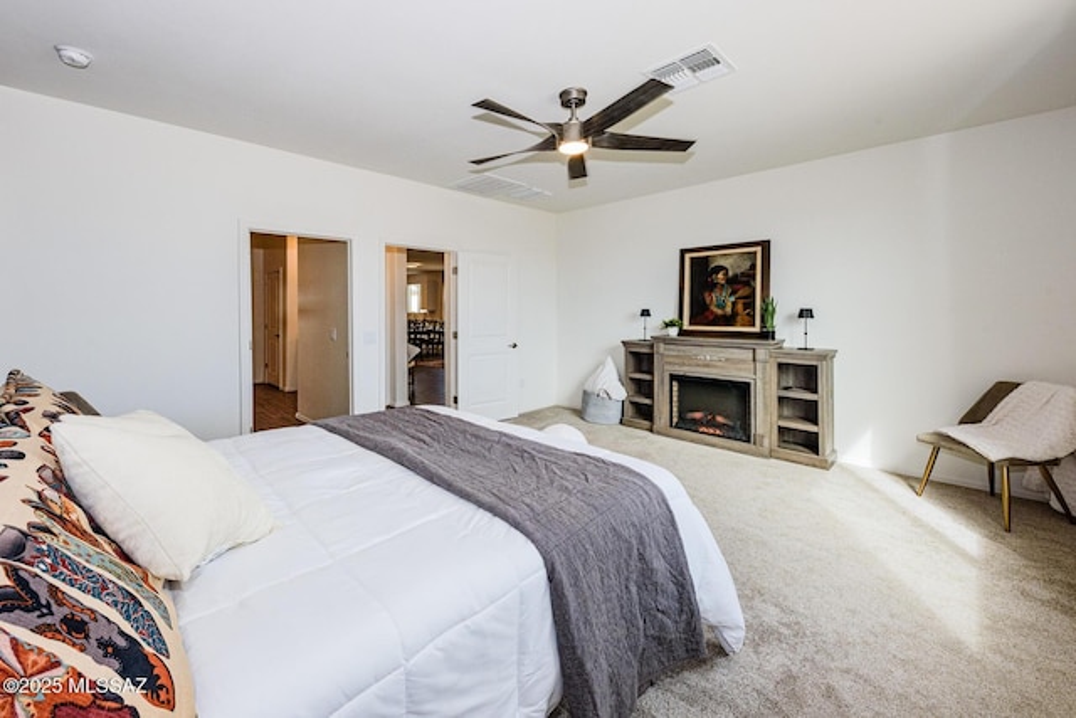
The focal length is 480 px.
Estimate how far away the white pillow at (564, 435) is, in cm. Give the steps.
Edge pixels: (541, 430), (587, 442)
Actual size ≈ 27.2 cm
Size in the image = √((587 - 541)² + (442 - 430)²) = 48 px
Depth = focal length · actual size / size in the image = 480 · 27.2 / 48 = 272.0 cm
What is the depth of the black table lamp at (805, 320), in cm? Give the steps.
Edge pixels: (805, 307), (805, 349)
Actual size ≈ 36.6 cm
Size in the image = 349 - 307 = 42 px
Depth = focal length · actual size / size in the image = 480 · 36.6 / 42 = 418.3 cm
